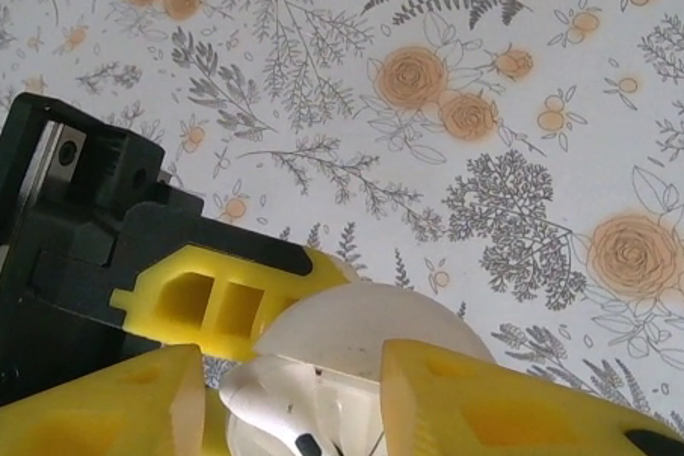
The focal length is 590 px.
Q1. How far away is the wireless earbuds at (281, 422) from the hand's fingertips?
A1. Approximately 0.016 m.

